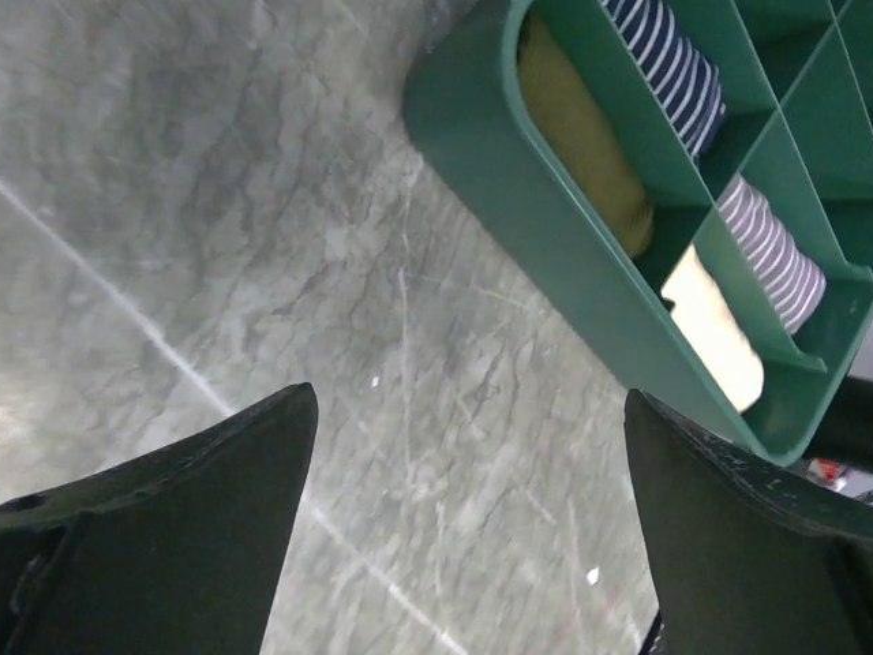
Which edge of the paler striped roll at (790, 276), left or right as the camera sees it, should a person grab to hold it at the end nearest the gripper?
Left.
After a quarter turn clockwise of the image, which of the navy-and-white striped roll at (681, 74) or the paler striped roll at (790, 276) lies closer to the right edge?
The navy-and-white striped roll.
